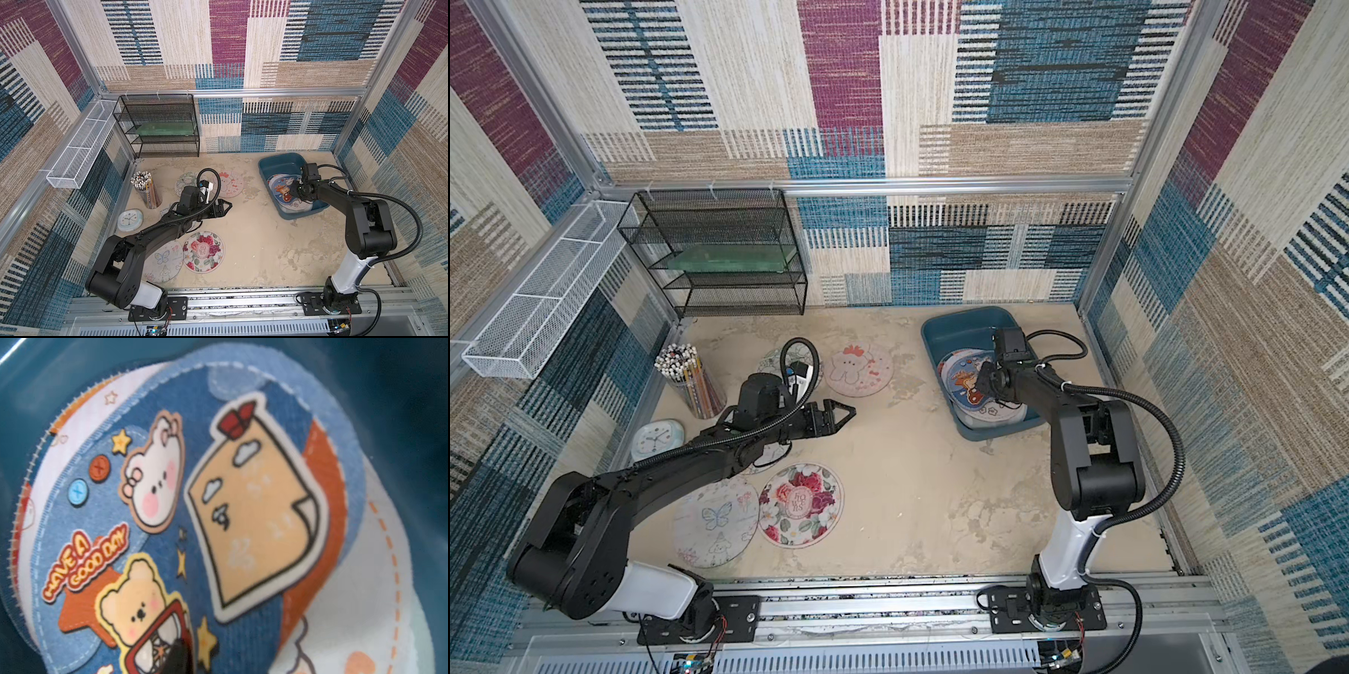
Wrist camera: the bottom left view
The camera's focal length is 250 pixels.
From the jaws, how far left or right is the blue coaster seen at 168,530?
Left by 2.0 centimeters.
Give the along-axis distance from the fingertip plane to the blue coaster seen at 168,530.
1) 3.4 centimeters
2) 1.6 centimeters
1
